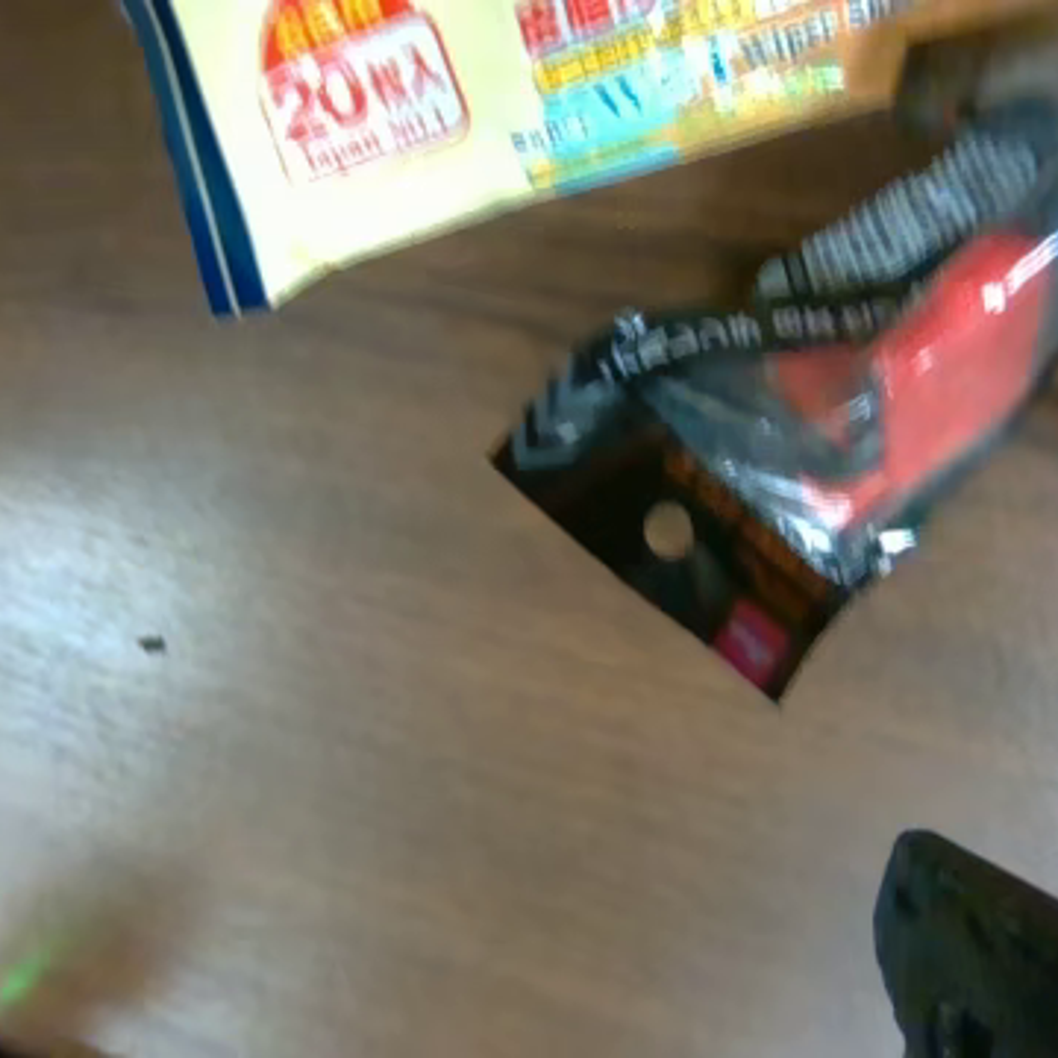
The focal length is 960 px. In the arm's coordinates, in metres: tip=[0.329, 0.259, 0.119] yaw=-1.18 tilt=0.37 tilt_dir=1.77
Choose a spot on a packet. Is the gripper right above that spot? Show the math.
Packet: pixel (868, 398)
Going straight down, the gripper lands at: (605, 540)
Offset right in the image ≈ 0.040 m
Offset up in the image ≈ 0.033 m
Image right, in the arm's axes = (cos(yaw), sin(yaw)) = (cos(-1.18), sin(-1.18)) = (0.381, -0.925)
Image up, in the arm's axes = (-sin(yaw), cos(yaw)) = (0.925, 0.381)
Move = offset right × image right + offset up × image up = 0.040 × (0.381, -0.925) + 0.033 × (0.925, 0.381) = (0.046, -0.024) m
Goal = tip + move = (0.329, 0.259) + (0.046, -0.024) = (0.375, 0.235) m
Length of the move = √(0.046² + (-0.024)²) = 0.052 m
Lined up (within 0.02 m)? 0.052 ≥ 0.02, so no
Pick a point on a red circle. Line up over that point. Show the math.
Red circle: pixel (371, 72)
Going straight down, the gripper lands at: (605, 540)
Offset right in the image ≈ -0.047 m
Offset up in the image ≈ 0.082 m
Image right, in the arm's axes = (cos(yaw), sin(yaw)) = (cos(-1.18), sin(-1.18)) = (0.381, -0.925)
Image up, in the arm's axes = (-sin(yaw), cos(yaw)) = (0.925, 0.381)
Move = offset right × image right + offset up × image up = -0.047 × (0.381, -0.925) + 0.082 × (0.925, 0.381) = (0.058, 0.075) m
Goal = tip + move = (0.329, 0.259) + (0.058, 0.075) = (0.387, 0.334) m
Length of the move = √(0.058² + 0.075²) = 0.095 m
Lined up before moving (within 0.02 m)? 0.095 ≥ 0.02, so no
